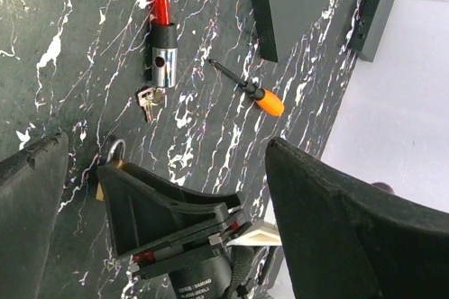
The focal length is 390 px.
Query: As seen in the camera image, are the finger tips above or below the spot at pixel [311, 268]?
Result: Above
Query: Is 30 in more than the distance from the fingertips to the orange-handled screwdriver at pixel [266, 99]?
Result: Yes
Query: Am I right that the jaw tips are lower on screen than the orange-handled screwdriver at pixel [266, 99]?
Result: Yes
